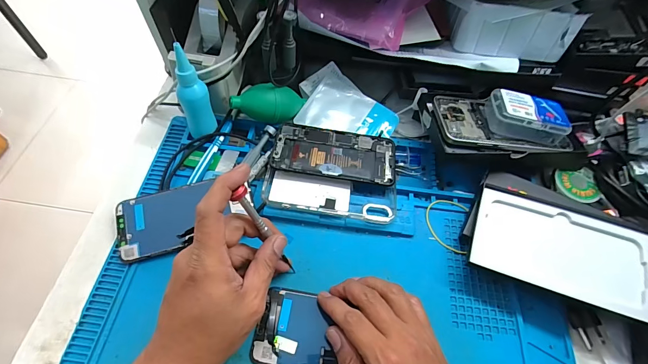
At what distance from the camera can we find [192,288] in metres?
0.244

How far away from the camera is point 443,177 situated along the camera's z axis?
420 millimetres

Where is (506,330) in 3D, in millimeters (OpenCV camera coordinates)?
(186, 150, 334)

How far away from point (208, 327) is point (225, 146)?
0.235 m

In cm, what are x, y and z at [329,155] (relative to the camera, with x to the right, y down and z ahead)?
(0.7, -3.2, 39.9)

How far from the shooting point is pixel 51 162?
131.1cm

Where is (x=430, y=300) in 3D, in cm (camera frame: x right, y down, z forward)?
(11.3, 12.5, 34.7)

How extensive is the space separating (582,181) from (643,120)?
11.3cm

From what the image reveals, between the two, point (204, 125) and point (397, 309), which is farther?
point (204, 125)

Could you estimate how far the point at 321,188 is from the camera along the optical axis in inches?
15.24

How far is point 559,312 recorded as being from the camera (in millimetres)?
339

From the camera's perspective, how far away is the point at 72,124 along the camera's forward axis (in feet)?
4.597

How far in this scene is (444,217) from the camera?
0.396 metres

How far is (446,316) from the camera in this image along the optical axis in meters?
0.338

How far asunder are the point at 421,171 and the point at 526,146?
0.396 ft

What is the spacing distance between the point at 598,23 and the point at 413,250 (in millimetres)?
383

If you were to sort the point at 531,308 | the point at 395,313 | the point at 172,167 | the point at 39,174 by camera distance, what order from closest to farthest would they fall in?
the point at 395,313 < the point at 531,308 < the point at 172,167 < the point at 39,174

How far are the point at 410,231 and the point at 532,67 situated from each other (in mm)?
270

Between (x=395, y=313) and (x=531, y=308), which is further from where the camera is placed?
(x=531, y=308)

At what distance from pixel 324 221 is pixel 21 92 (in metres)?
1.705

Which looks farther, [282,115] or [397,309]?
[282,115]

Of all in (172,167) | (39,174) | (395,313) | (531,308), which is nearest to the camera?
(395,313)

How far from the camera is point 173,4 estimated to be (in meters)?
0.420
